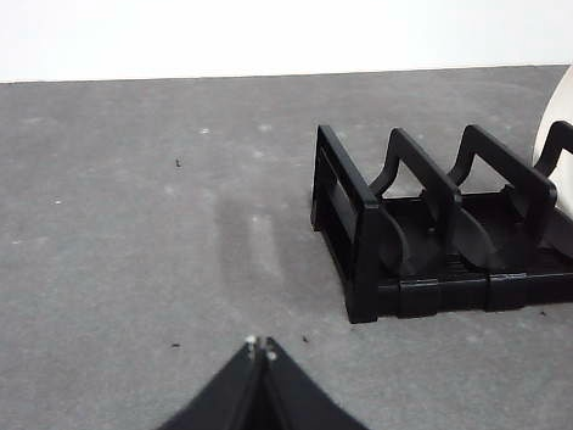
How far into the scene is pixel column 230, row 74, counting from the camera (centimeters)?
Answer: The camera is 75.5cm from pixel column 230, row 74.
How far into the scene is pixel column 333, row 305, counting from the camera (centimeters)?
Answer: The camera is 33.1cm from pixel column 333, row 305.
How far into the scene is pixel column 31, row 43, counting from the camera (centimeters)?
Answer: The camera is 69.5cm from pixel column 31, row 43.
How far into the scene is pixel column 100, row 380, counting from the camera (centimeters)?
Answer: The camera is 27.1cm from pixel column 100, row 380.
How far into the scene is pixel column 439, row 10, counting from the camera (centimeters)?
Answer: The camera is 76.1cm from pixel column 439, row 10.
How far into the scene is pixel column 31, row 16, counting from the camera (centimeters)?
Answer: The camera is 68.1cm from pixel column 31, row 16.
